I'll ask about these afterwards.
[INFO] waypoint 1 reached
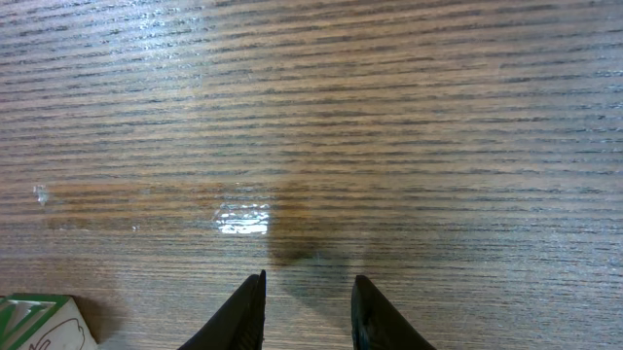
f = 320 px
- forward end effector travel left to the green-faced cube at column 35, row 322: 0.8 cm
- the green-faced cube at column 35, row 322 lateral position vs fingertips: 9.8 cm left
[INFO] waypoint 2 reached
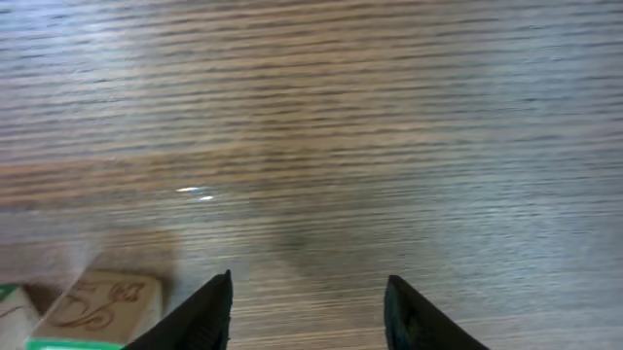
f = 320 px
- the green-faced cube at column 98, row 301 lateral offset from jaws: 7.6 cm left
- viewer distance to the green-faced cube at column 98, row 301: 11.3 cm
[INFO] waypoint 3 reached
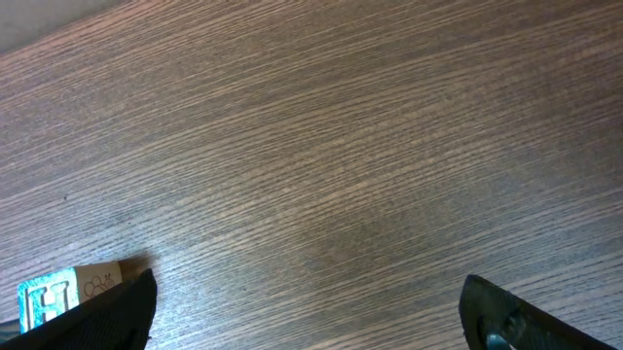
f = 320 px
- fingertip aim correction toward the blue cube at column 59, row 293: 11.6 cm left / 3.9 cm down
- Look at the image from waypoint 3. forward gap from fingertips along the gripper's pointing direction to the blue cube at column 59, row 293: 3.6 cm
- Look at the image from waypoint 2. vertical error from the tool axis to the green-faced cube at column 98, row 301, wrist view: 1.8 cm down
